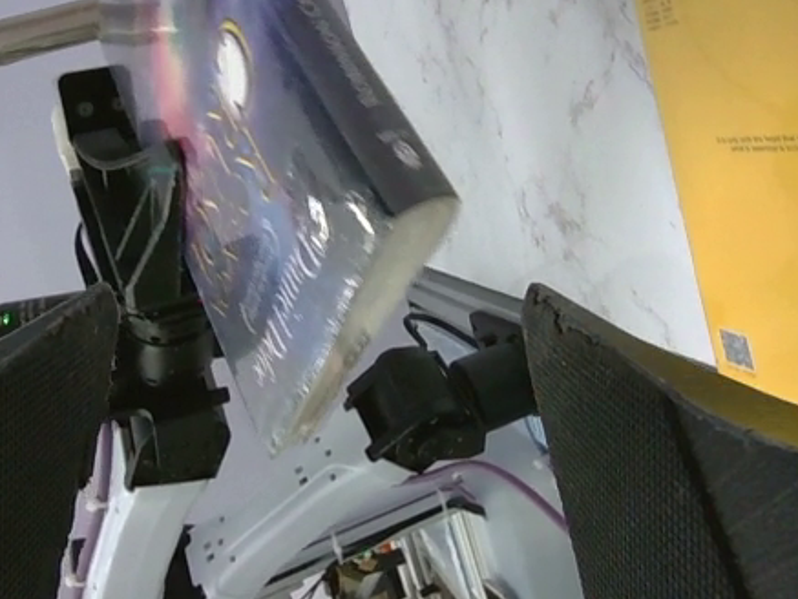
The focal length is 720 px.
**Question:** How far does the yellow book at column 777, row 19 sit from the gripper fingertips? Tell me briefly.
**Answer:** The yellow book at column 777, row 19 is located 8.8 inches from the end effector's fingertips.

